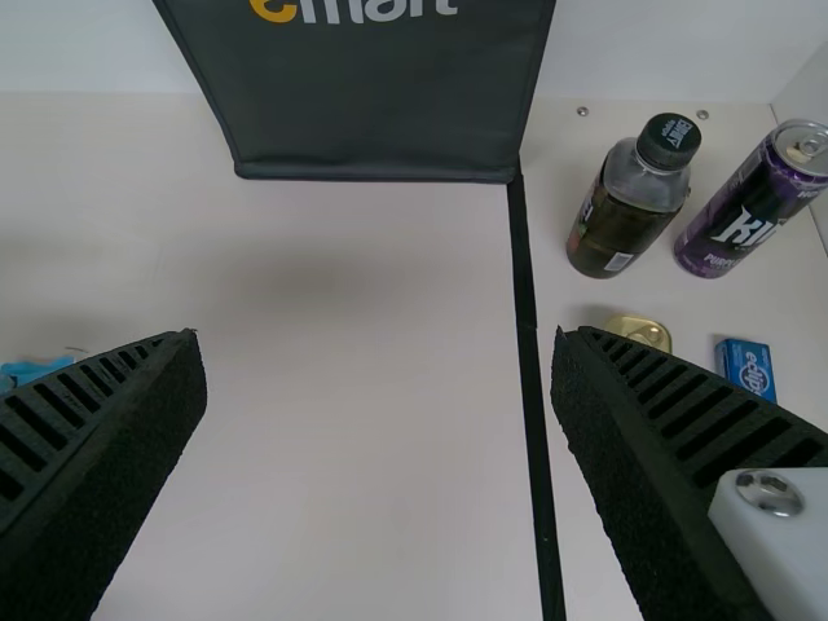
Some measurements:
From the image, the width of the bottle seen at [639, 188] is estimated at 66 mm.
